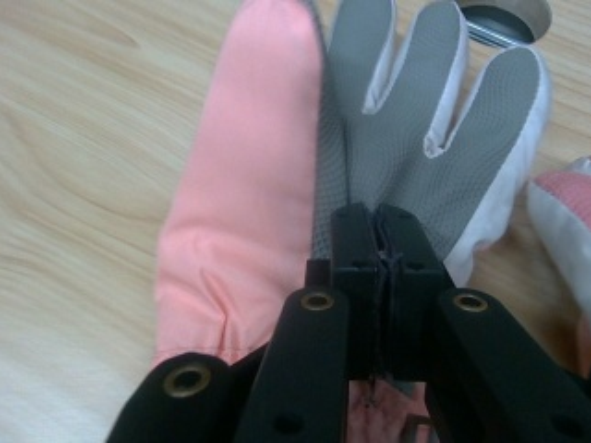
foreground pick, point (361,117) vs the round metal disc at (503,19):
point (361,117)
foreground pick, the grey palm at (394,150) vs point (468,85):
grey palm at (394,150)
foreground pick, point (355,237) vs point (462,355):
point (462,355)
